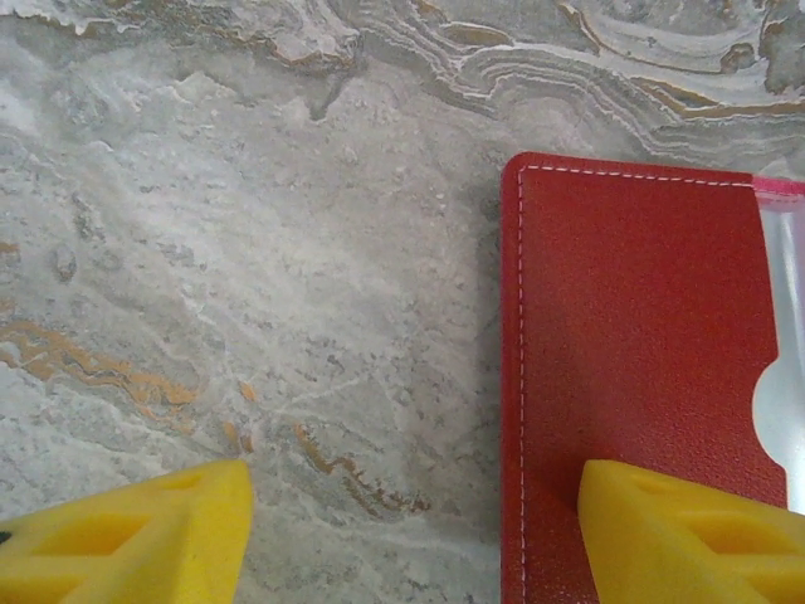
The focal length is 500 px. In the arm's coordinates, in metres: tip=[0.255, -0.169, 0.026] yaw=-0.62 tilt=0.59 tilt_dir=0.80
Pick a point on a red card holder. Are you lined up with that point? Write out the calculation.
Red card holder: at (638, 313)
Where the gripper would land: (410, 475)
Gap right in the picture ≈ 0.046 m
Gap up in the picture ≈ 0.033 m
Picture right, in the arm's axes = (cos(yaw), sin(yaw)) = (cos(-0.62), sin(-0.62)) = (0.814, -0.581)
Picture up, in the arm's axes = (-sin(yaw), cos(yaw)) = (0.581, 0.814)
Move = gap right * picture right + gap up * picture up = 0.046 * (0.814, -0.581) + 0.033 * (0.581, 0.814) = (0.057, 0.000) m
Target = tip + move = (0.255, -0.169) + (0.057, 0.000) = (0.312, -0.169) m
Length of the move = sqrt(0.057^2 + 0.000^2) = 0.057 m
Lined up (within 0.02 m)? 0.057 >= 0.02, so no
